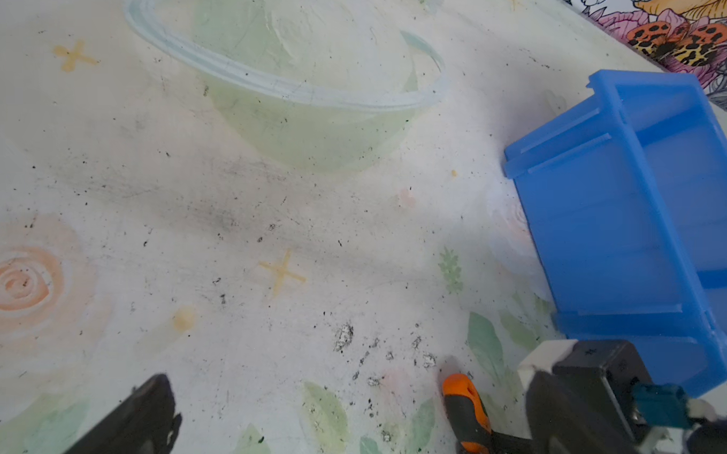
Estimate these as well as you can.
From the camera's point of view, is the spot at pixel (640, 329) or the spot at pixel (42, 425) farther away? the spot at pixel (640, 329)
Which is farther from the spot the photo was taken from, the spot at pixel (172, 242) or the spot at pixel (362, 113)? the spot at pixel (362, 113)
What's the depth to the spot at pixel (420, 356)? about 27.4 centimetres
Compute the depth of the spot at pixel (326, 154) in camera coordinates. about 27.5 centimetres
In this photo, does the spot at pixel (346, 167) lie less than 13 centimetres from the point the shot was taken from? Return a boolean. false
